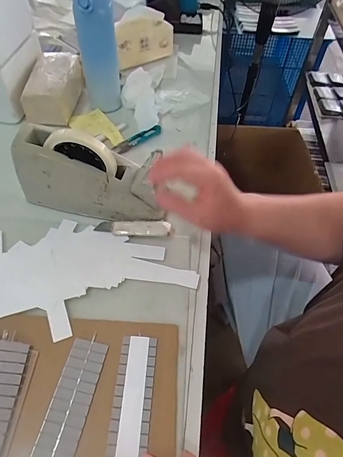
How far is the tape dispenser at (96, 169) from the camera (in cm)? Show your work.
Edges: (12, 159), (152, 187)
True size ≈ 19.9 cm
Apparent size = √((152 − 12)² + (187 − 159)²) = 143 px
Focal length ≈ 330 px
Distance from the camera = focal length × true size ÷ apparent size = 330 × 19.9 ÷ 143 = 45.9 cm
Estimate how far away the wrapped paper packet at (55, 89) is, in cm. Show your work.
Edges: (51, 52), (51, 125)
True size ≈ 14.0 cm
Apparent size = 125 − 52 = 73 px
Distance from the camera = focal length × true size ÷ apparent size = 330 × 14.0 ÷ 73 = 63.3 cm
